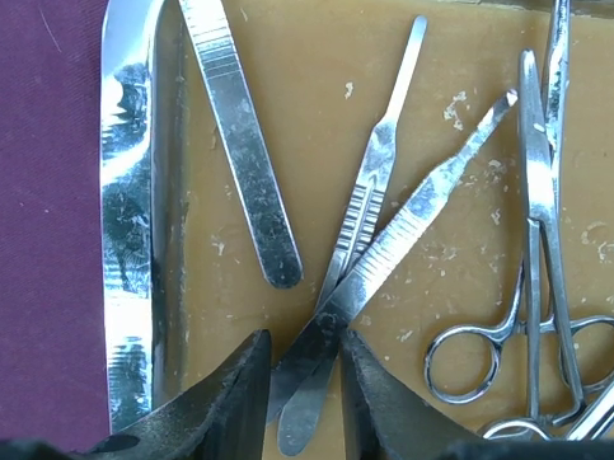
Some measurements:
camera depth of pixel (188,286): 6 in.
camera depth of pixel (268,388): 5 in.
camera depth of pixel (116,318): 6 in.
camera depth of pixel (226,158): 6 in.
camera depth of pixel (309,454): 6 in.
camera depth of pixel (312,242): 6 in.
